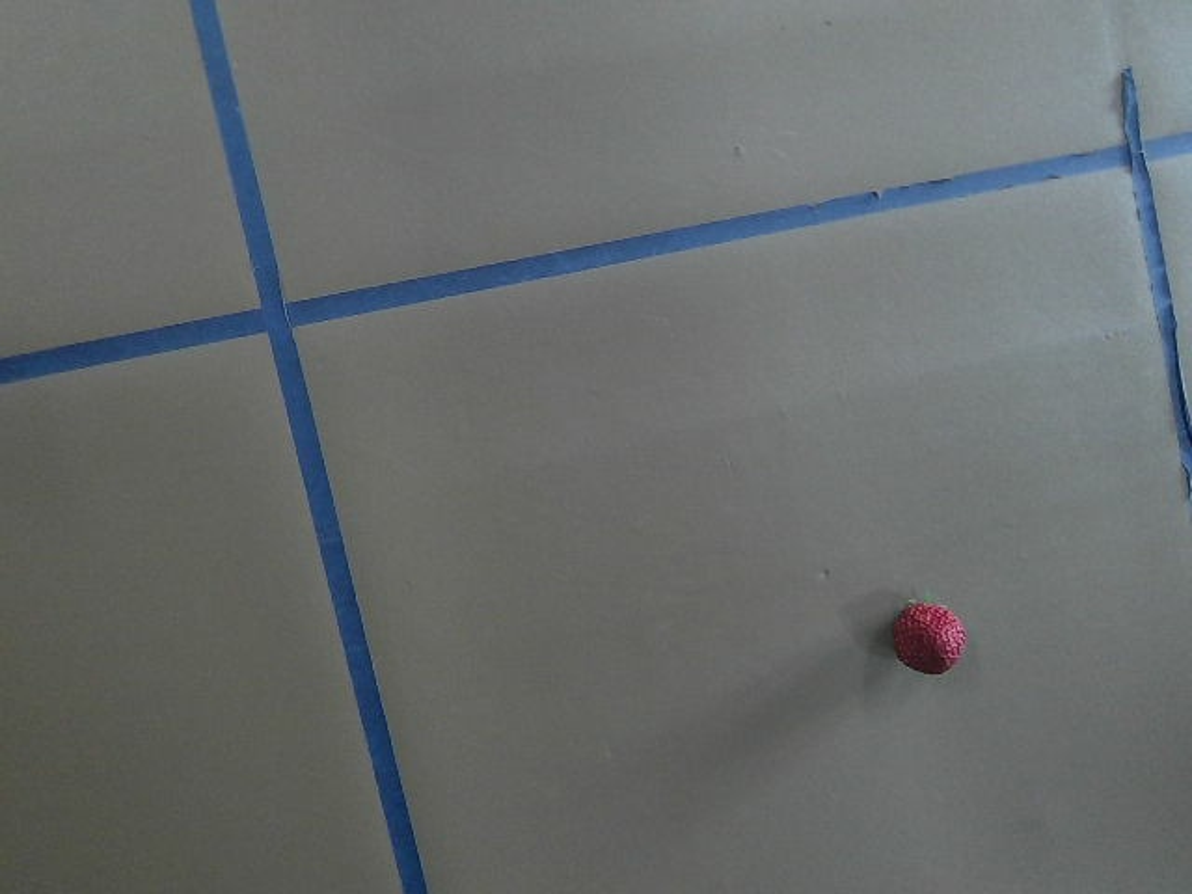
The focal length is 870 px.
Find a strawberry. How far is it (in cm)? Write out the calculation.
Position in the image: (928, 632)
Opposite edges: (930, 604), (930, 673)
Size in the image = 673 − 604 = 69 px
Real size ≈ 2.9 cm
Depth = focal length × real size / size in the image = 870 × 2.9 / 69 = 36.6 cm
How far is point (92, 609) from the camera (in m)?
0.341
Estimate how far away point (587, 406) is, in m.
0.370
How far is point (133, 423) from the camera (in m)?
0.342
